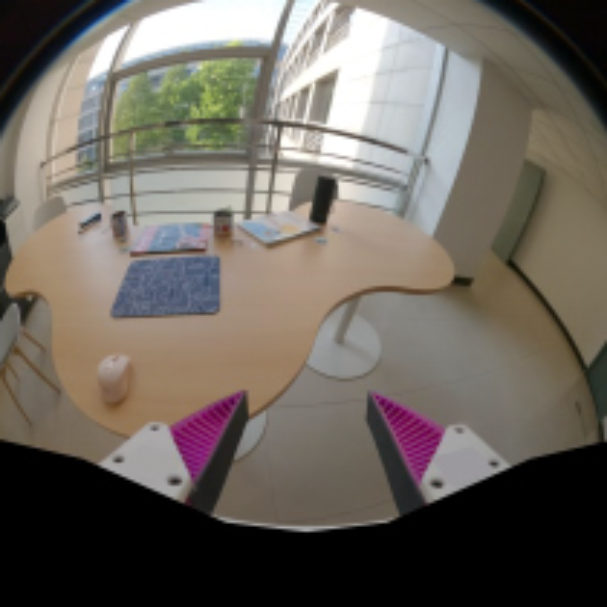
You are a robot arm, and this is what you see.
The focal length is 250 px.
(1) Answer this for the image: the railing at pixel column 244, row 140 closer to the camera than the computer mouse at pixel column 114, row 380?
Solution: nope
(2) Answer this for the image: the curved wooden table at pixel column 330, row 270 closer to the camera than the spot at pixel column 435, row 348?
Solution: yep
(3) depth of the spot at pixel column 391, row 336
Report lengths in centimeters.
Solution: about 170.9 cm
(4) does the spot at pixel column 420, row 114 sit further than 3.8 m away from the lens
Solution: nope
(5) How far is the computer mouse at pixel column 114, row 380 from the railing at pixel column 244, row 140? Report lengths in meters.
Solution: about 2.071 m
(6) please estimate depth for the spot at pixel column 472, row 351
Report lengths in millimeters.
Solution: about 1713 mm
